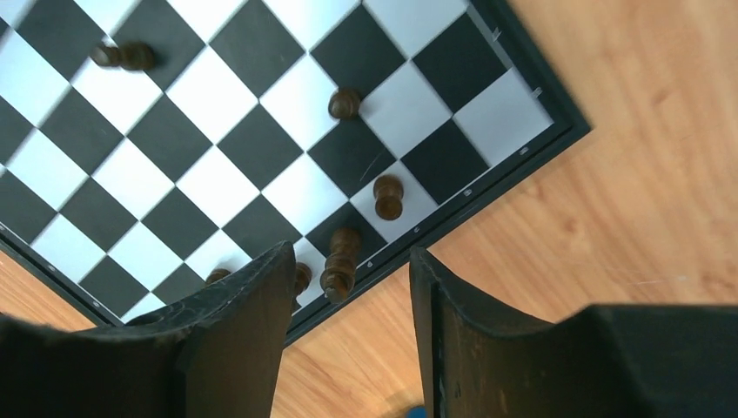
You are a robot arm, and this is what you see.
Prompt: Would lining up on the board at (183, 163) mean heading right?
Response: No

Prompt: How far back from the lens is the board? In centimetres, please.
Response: 20.8cm

